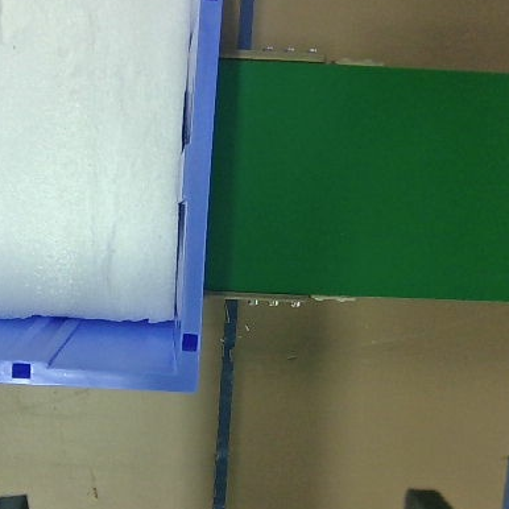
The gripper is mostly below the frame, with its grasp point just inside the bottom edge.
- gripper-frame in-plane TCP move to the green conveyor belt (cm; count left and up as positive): -12, +10
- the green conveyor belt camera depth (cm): 40
